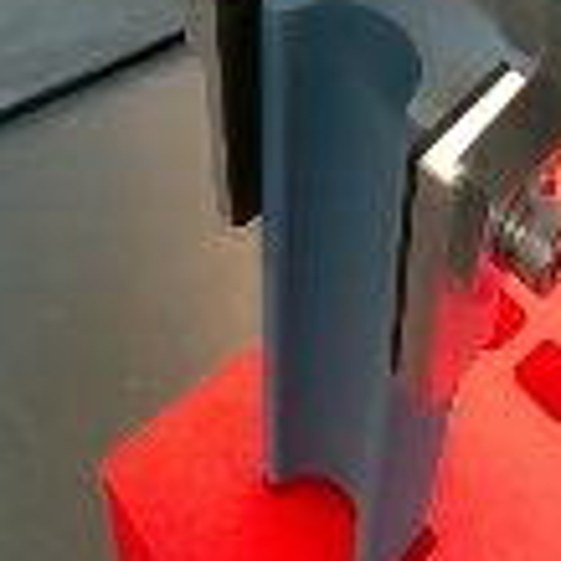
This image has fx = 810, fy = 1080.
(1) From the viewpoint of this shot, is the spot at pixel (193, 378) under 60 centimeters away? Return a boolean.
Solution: True
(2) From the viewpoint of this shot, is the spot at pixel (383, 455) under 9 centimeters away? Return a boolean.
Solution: False
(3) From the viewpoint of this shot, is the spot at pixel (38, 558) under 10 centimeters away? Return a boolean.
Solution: False
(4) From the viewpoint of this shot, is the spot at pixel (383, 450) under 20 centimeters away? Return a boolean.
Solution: True
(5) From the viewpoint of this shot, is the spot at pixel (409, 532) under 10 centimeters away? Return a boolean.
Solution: False
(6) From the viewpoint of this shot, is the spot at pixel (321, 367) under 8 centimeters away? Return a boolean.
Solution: False
